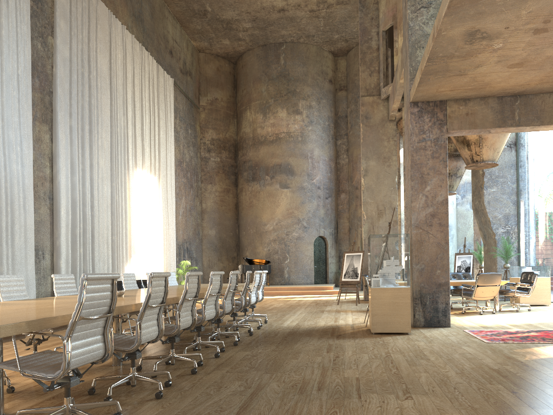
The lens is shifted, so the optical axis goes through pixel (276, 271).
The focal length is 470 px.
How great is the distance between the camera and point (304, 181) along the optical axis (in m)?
22.0

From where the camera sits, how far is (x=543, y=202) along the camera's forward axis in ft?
98.6

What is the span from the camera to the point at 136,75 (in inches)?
612

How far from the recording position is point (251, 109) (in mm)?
22602

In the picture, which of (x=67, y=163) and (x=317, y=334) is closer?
(x=317, y=334)

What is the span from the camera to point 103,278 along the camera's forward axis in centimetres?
303

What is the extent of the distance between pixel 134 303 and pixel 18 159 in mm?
7635

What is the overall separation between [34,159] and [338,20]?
14866 mm

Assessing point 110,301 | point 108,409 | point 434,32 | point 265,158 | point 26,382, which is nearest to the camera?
point 110,301

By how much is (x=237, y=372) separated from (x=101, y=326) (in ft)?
6.10

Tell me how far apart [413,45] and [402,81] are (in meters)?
3.98

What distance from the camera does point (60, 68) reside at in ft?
37.3

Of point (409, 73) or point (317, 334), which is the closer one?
point (317, 334)

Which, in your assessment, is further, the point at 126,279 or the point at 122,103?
the point at 122,103

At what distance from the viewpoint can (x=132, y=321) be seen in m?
10.1

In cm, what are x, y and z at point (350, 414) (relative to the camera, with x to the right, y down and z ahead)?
(52, 100, 332)

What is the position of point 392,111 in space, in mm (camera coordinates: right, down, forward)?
(3440, -4769, 14096)

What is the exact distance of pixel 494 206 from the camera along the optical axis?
14026 millimetres

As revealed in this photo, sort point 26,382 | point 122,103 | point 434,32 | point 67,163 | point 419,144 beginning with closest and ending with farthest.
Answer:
point 26,382 → point 434,32 → point 419,144 → point 67,163 → point 122,103

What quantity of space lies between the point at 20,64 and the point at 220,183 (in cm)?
1354

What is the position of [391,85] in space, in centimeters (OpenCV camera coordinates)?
(348, -565, 1439)

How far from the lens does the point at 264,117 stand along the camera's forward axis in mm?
22197

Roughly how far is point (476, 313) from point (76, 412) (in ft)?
30.7
